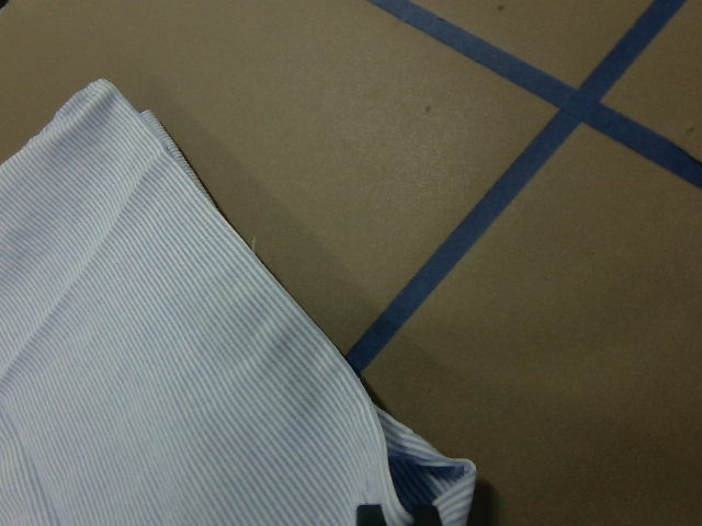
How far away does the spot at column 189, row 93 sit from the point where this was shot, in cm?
28.9
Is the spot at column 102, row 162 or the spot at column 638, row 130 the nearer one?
spot at column 638, row 130
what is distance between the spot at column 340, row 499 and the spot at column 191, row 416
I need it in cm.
7.6
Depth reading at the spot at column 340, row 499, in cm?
19.1
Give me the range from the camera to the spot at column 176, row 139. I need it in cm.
28.3
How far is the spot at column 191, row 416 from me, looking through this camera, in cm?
22.1
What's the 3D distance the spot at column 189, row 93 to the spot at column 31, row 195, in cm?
11.2
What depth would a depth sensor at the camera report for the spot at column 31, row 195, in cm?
29.8
